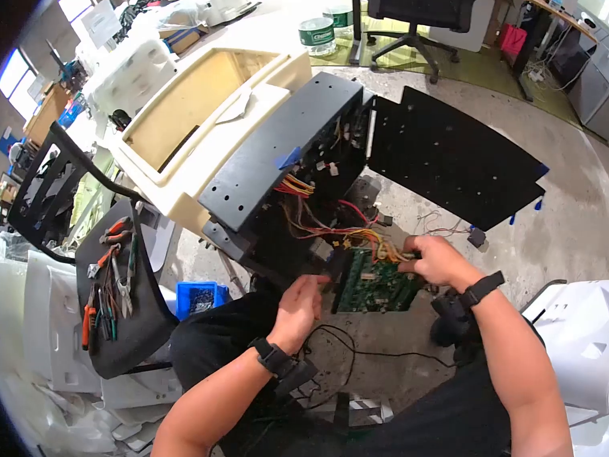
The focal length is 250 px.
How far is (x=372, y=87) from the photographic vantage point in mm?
1126

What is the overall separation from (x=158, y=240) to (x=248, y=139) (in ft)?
3.24

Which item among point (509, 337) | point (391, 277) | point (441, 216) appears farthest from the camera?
point (441, 216)

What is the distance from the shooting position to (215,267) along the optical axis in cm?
93.2

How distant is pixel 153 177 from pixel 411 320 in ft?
2.58

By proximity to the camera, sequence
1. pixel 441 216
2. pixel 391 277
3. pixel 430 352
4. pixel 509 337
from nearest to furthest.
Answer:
pixel 509 337 → pixel 391 277 → pixel 430 352 → pixel 441 216

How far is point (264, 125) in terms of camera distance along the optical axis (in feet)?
1.04

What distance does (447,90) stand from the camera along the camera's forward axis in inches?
40.86

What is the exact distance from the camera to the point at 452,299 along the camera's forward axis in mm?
293

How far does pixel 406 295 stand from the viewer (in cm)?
42.6

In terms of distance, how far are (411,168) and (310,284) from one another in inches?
12.59

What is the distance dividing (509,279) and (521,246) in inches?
5.90

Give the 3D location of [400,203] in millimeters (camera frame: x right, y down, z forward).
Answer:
(352, -95, 868)

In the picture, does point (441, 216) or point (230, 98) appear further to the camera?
point (441, 216)

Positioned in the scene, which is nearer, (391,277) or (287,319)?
(287,319)

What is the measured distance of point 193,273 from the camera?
3.109 ft

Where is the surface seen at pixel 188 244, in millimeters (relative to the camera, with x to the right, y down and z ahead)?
(-498, 61, 978)

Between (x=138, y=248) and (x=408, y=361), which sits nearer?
(x=138, y=248)

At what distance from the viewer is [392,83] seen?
111.8 cm

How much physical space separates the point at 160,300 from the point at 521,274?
1146 mm

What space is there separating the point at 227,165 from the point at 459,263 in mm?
346

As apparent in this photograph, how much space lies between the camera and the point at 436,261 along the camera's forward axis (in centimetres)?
32.0

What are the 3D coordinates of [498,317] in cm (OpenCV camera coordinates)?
(24.0, 11.3, 22.8)
